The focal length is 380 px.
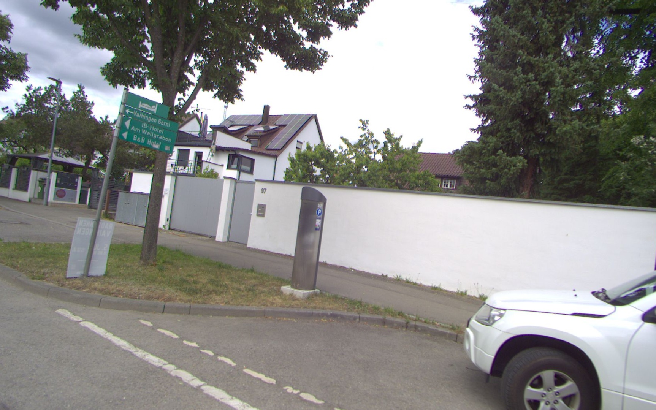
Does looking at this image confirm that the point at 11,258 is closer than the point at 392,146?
Yes

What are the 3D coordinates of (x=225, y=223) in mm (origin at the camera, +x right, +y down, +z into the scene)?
(-3624, 633, 13419)

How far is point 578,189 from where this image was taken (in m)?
15.7

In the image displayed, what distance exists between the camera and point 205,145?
31.1 m

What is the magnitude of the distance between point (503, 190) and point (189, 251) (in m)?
8.27

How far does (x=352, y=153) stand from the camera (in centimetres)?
2474

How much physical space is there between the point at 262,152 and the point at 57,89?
51.9 ft

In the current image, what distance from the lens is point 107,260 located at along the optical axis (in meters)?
6.28

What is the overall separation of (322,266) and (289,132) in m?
27.1

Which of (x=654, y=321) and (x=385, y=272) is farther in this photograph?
(x=385, y=272)

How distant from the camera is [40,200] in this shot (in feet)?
65.7

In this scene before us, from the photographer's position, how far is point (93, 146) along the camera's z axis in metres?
19.8

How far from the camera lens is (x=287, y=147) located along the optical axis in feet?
113

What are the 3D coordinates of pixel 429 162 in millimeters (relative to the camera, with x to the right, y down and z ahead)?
(8513, -3441, 31252)

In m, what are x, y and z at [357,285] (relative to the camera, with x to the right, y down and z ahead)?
(0.65, 1.72, 8.24)

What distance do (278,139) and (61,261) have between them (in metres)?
29.2

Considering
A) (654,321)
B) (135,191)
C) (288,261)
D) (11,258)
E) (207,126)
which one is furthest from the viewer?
(207,126)

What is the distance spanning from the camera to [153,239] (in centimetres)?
717

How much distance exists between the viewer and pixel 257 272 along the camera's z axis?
26.2 ft

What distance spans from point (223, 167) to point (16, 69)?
13.3 metres

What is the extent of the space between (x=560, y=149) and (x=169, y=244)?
10760mm

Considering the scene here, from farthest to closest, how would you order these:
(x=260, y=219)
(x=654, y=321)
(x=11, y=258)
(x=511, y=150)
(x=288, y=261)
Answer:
(x=260, y=219) → (x=288, y=261) → (x=511, y=150) → (x=11, y=258) → (x=654, y=321)

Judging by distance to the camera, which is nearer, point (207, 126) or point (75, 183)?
point (75, 183)
